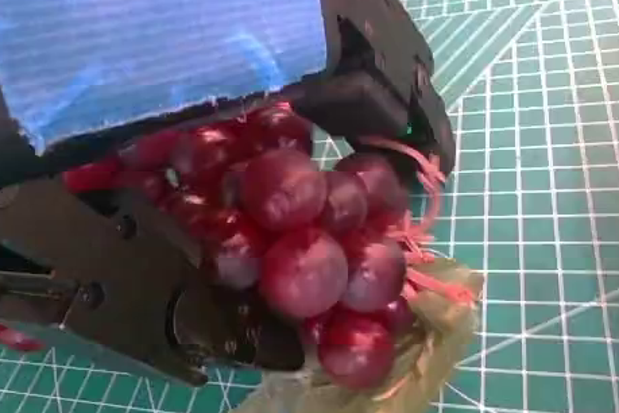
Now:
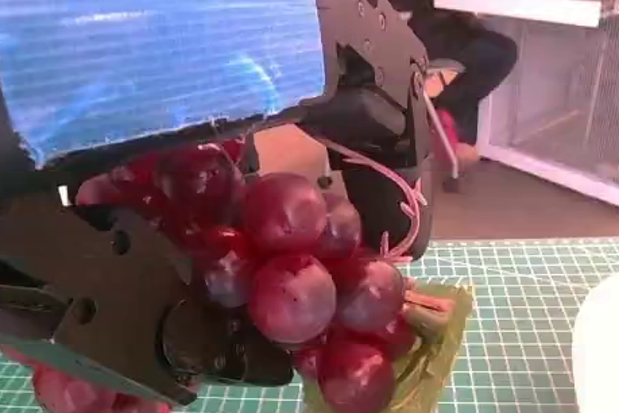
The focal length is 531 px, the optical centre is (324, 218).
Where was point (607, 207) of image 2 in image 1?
out of view
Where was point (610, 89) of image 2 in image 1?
out of view
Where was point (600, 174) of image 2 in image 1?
out of view
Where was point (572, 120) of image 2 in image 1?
out of view
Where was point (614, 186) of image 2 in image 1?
out of view
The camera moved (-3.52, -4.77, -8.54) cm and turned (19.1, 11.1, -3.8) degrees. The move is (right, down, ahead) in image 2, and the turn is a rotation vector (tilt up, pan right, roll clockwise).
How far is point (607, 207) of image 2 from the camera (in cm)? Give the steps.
Match in image 1: out of view, so can't triangulate
Depth by eye ≈ 157.6 cm
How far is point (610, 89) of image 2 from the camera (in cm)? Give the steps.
Match in image 1: out of view, so can't triangulate
Depth by eye ≈ 145.3 cm
